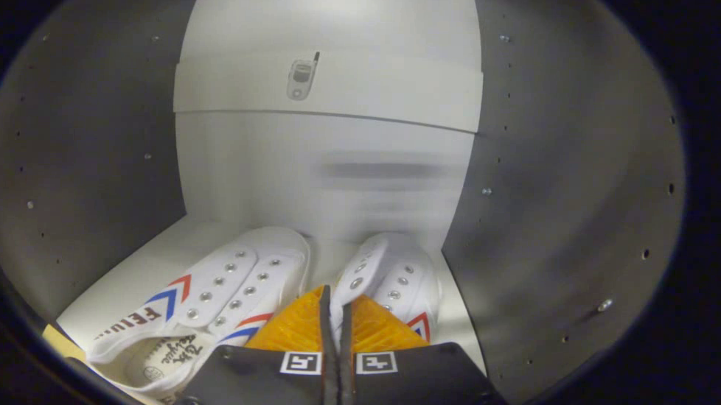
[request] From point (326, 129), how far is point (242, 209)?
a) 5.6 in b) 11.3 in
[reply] a
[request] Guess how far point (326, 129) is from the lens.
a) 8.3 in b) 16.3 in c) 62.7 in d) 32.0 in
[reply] a
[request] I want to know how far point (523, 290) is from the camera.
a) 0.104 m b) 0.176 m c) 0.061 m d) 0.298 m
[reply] a
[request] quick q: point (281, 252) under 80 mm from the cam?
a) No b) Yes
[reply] a
